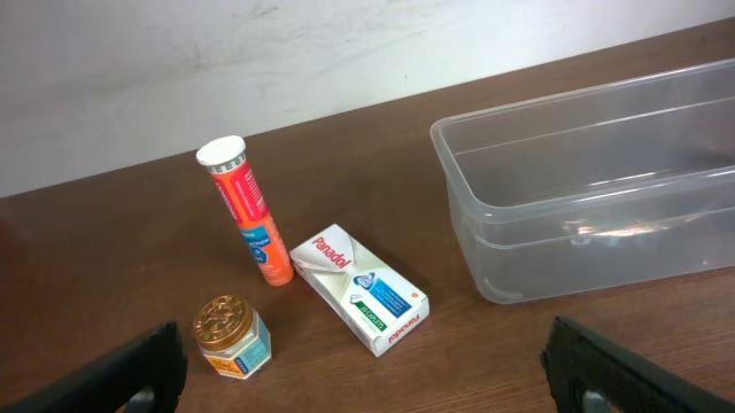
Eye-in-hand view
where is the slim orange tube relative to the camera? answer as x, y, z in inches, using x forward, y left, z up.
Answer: [11.3, 3.6, -0.4]
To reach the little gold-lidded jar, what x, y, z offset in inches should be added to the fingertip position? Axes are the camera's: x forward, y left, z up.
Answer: [5.8, 3.5, -2.0]
